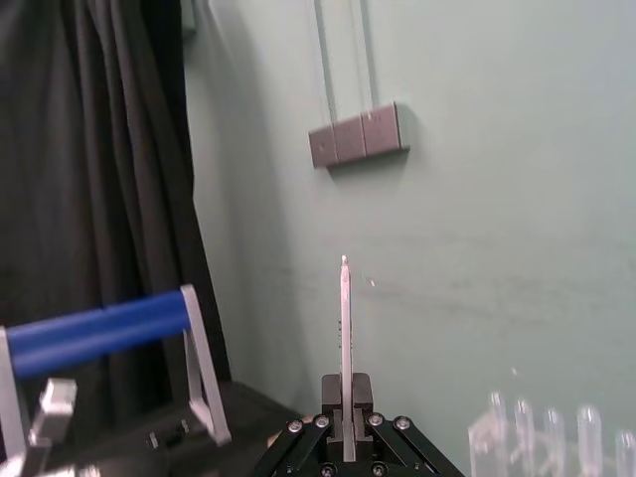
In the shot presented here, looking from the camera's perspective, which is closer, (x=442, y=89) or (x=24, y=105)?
(x=442, y=89)

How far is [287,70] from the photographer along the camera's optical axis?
1.008m

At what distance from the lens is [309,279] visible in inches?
43.29

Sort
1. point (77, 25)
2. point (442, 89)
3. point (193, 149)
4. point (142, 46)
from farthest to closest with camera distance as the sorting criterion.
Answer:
1. point (193, 149)
2. point (77, 25)
3. point (142, 46)
4. point (442, 89)

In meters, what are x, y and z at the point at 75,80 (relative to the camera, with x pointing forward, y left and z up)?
(1.125, 0.717, 0.476)

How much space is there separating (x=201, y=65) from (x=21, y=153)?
2.013ft

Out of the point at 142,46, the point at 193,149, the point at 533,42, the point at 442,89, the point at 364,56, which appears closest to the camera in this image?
the point at 533,42

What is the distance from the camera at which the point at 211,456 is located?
0.660m

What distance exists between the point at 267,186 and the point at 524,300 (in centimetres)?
76.5

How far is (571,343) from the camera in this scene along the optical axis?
617 mm

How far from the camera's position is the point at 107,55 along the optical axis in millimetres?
1029

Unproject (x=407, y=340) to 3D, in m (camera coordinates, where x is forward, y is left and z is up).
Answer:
(0.869, -0.191, -0.213)

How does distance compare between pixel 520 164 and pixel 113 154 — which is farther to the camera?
pixel 113 154

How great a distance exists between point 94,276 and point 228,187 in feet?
1.631

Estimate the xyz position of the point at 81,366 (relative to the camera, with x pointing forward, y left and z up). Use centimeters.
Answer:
(111.7, 69.1, -35.0)

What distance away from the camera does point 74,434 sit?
1.122 metres

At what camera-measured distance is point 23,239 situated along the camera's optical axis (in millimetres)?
1120

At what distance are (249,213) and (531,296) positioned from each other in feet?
2.872

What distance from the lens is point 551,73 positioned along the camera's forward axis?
0.573 meters

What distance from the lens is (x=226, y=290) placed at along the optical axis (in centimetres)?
150.3

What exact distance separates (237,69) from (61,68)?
1.641ft

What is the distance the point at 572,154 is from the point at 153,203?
0.901 m

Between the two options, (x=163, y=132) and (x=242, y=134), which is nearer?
(x=163, y=132)
